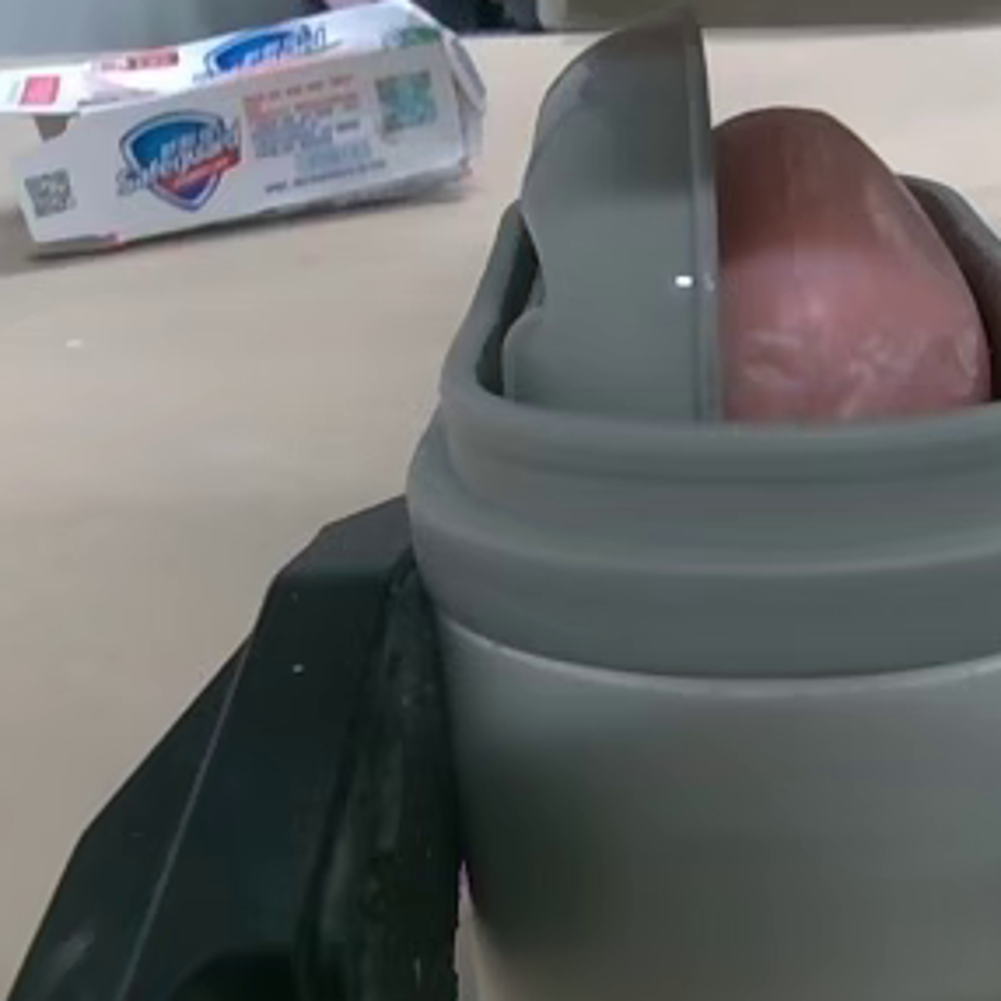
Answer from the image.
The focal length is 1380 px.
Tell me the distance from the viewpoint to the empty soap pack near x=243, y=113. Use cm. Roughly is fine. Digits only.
34
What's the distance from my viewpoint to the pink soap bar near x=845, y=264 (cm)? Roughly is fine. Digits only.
7
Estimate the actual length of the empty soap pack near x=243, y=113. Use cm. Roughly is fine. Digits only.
12
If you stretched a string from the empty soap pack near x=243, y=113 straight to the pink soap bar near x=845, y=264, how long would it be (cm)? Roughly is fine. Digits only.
30
